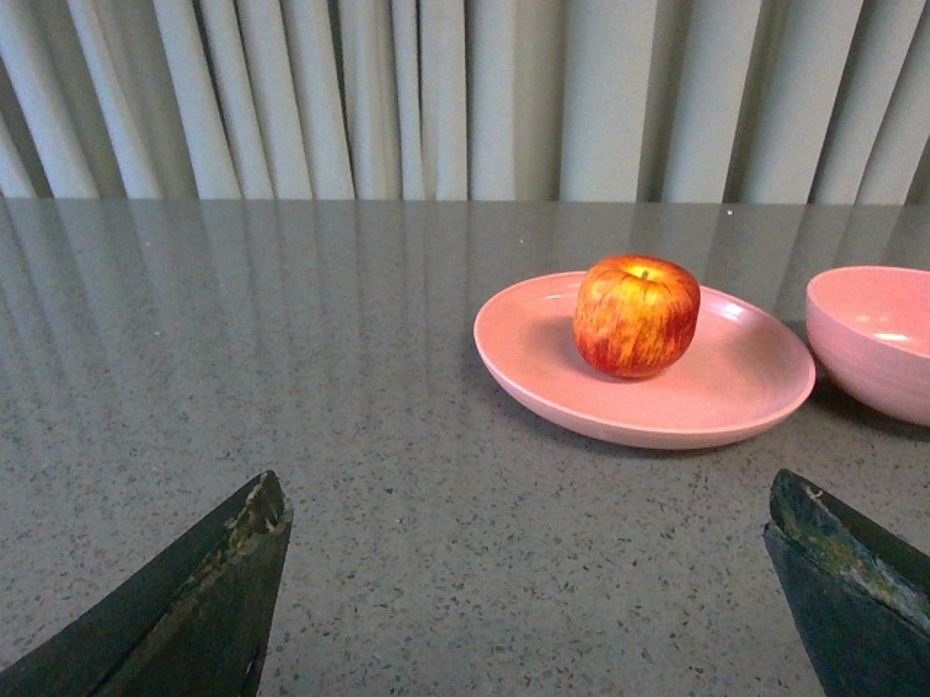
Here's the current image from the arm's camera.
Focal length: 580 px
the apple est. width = 0.07 m
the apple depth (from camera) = 0.31 m
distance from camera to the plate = 0.35 m
